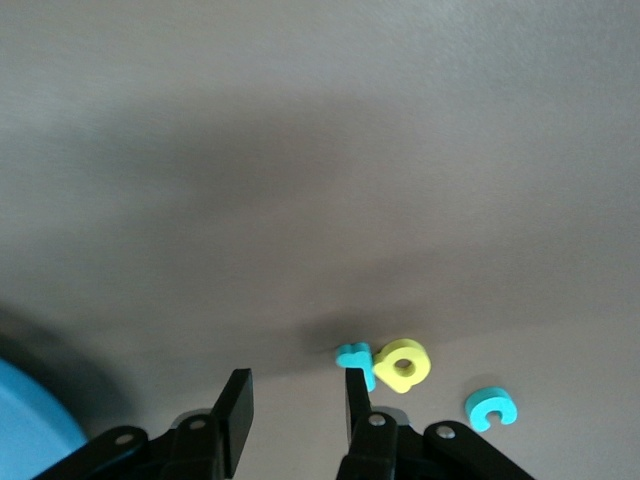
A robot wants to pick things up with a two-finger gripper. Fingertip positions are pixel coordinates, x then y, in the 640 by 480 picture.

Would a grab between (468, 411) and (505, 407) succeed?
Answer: No

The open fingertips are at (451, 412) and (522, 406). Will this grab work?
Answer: Yes

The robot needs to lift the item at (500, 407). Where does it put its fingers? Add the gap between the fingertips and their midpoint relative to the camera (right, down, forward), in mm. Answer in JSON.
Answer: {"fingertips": [[482, 375], [492, 432]], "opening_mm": 42, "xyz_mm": [88, 87, 207]}

